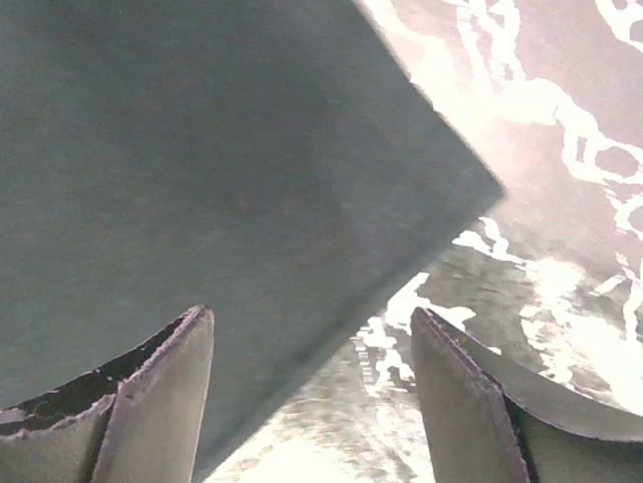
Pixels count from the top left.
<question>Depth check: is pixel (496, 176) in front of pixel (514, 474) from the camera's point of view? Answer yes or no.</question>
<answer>no</answer>
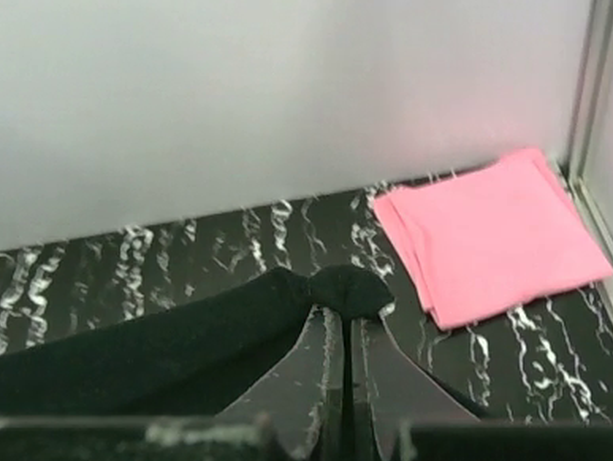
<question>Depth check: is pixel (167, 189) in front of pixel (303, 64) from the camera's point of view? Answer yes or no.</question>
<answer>no</answer>
